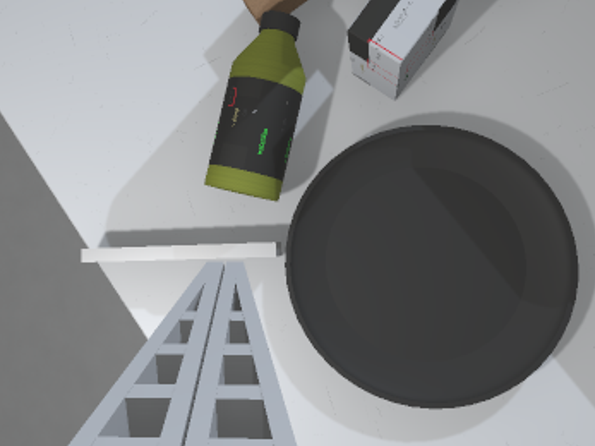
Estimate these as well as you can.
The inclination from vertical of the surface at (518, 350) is 67 deg.
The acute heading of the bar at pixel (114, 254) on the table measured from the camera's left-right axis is 2 deg.
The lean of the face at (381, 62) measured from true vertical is 1 deg.
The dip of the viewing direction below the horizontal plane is 82 deg.
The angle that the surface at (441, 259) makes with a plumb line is 90 deg.
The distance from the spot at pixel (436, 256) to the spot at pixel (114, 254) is 24.6 cm.
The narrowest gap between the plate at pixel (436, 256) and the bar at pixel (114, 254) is 0.6 cm.
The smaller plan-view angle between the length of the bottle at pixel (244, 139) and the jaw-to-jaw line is 77 deg.
